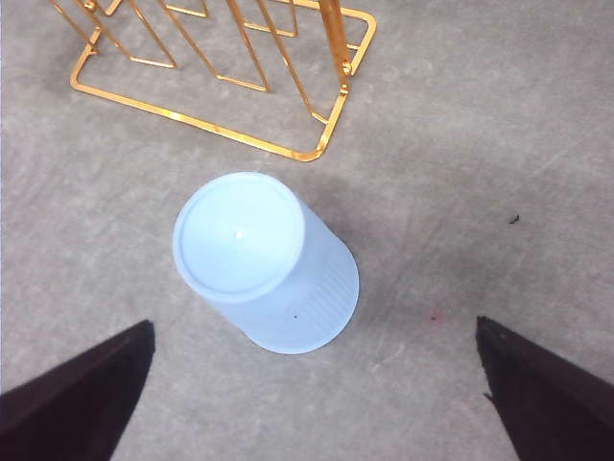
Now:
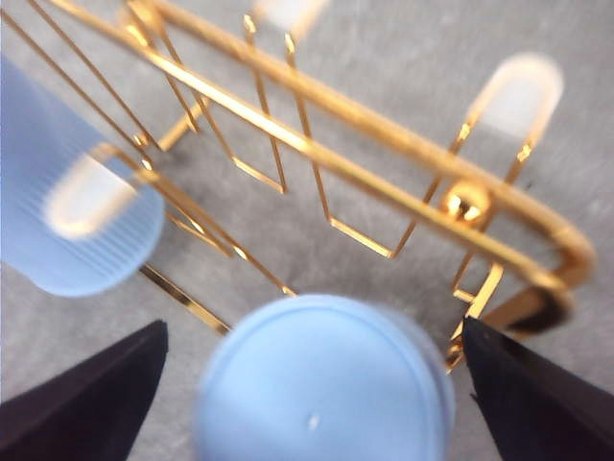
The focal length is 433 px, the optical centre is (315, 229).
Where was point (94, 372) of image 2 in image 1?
on the gripper
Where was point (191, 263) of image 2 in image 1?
[149, 85]
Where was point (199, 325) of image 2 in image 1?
[164, 122]
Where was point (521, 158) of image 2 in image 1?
out of view
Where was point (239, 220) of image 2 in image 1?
[179, 47]
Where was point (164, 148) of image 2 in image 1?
[110, 15]
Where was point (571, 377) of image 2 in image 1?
on the gripper
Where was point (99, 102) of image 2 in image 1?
out of view
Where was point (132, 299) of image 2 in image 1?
[110, 119]
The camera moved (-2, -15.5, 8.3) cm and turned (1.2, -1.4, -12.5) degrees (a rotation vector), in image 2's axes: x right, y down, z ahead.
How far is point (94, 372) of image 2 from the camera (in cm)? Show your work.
In image 1: it moves with the camera, so can't triangulate
Depth by eye ≈ 9.1 cm
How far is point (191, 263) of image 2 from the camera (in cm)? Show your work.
In image 1: (149, 85)
Lens distortion: small
With the camera's turn undone = (149, 85) rotated by (-1.2, 1.4, 12.5) degrees = (196, 65)
Disparity in y = 65 - 263 = -198 px
Pixels from centre = 65 - 229 = -164 px
Depth = (focal length · move down - pixels from centre · move ahead) / disparity = (433 · (-15.5) - (-164) · 8.3) / (-198) = (-6711.5 - (-1361.2)) / (-198) = -5350.3 / (-198) = 27.0 cm
